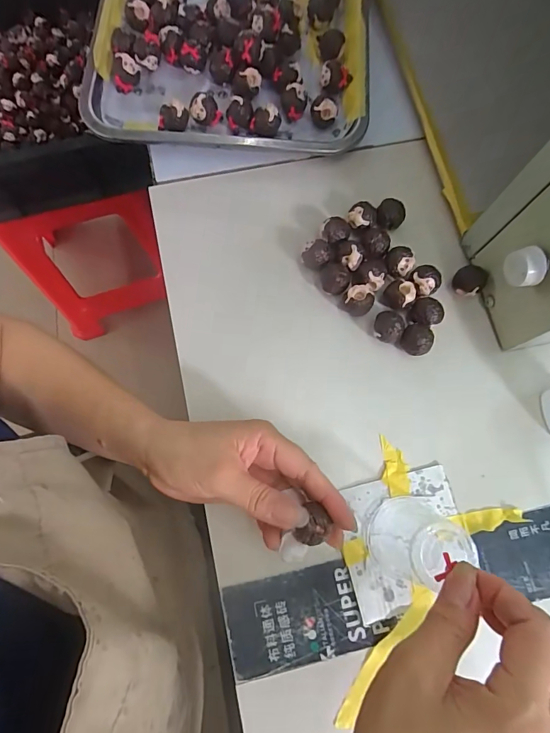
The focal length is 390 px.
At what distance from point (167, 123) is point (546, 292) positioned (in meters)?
0.348

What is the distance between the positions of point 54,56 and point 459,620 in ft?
2.954

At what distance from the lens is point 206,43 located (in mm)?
382

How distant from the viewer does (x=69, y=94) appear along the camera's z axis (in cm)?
65.4

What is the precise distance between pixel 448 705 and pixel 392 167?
0.394 m

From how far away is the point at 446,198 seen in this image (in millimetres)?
368

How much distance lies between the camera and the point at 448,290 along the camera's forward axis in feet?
1.137

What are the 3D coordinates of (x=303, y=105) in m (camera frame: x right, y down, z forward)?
(0.027, -0.247, 0.374)

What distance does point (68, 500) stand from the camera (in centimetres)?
22.6

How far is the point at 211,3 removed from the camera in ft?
1.274

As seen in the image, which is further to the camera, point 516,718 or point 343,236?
point 343,236

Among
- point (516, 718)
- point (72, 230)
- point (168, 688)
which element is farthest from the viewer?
point (72, 230)

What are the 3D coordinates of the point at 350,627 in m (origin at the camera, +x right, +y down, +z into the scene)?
(0.053, 0.183, 0.277)

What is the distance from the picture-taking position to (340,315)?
13.27 inches

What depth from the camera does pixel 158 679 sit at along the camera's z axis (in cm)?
20.9

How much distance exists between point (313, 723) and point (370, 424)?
0.204m

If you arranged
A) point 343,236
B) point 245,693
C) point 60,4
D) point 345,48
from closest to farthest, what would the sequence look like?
1. point 245,693
2. point 343,236
3. point 345,48
4. point 60,4

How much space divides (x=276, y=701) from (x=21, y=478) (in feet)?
0.724

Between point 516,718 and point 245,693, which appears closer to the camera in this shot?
point 516,718

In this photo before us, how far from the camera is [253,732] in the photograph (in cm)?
26.0

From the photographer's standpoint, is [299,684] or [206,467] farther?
[299,684]

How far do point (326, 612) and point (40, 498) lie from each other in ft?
0.667

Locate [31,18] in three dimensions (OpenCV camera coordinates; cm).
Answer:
(-44.1, -63.0, 71.4)
